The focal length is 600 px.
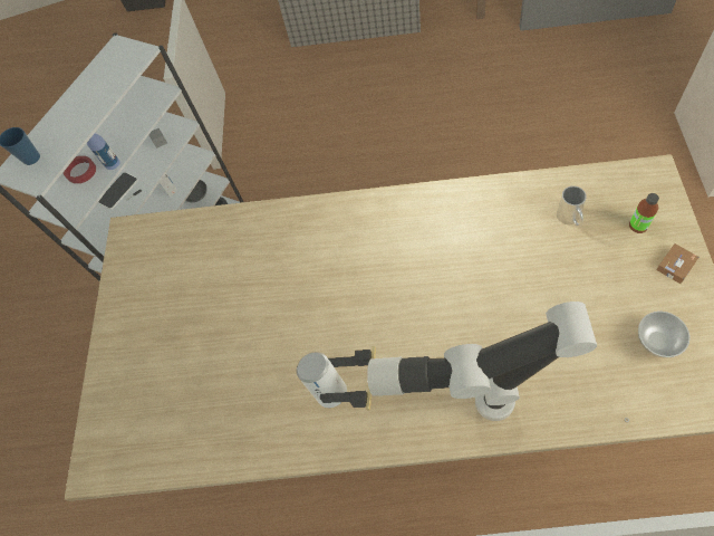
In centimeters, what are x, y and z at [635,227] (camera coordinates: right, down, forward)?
(77.8, -11.3, 163.6)

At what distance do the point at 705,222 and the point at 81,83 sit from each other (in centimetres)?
246.5

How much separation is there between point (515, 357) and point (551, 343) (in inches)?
2.75

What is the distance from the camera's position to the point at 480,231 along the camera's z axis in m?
1.72

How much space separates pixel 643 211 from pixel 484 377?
2.619ft

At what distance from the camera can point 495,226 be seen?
5.648 ft

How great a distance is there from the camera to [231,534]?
2.18 m

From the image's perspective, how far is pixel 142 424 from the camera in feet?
5.19

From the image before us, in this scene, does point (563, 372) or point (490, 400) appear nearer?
point (490, 400)

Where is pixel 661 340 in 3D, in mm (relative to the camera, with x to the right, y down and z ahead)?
(780, 185, 1496)

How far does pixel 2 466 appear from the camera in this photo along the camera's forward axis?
2.41m

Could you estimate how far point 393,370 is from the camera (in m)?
1.14

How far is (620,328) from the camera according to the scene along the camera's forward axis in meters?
1.53

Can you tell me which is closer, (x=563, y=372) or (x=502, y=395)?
(x=502, y=395)

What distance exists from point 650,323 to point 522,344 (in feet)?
2.03

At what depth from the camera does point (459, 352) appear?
1.11m
